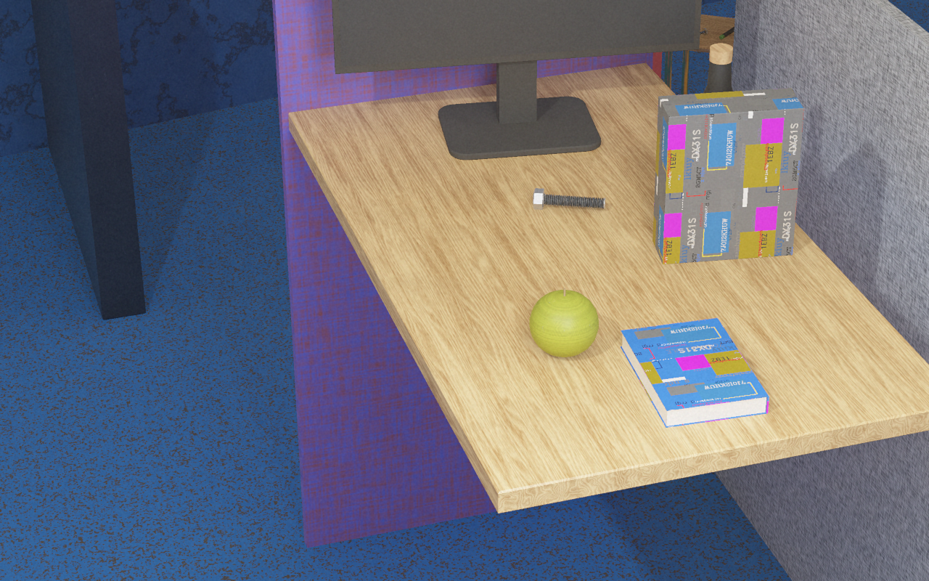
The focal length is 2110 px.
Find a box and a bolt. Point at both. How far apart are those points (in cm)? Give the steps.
Box: pixel (726, 175), depth ≈ 267.3 cm
Bolt: pixel (565, 200), depth ≈ 284.9 cm
Difference across the image ≈ 19.8 cm
Depth difference = 284.9 − 267.3 = 17.6 cm
Straight-line distance = √(difference across the image² + depth difference²) = √(19.8² + 17.6²) = 26.5 cm
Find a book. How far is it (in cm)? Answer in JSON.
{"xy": [693, 372], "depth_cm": 245.9}
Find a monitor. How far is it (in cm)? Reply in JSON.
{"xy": [515, 57], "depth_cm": 300.8}
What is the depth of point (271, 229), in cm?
449.6
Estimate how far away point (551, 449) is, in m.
2.369
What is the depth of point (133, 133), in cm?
490.4
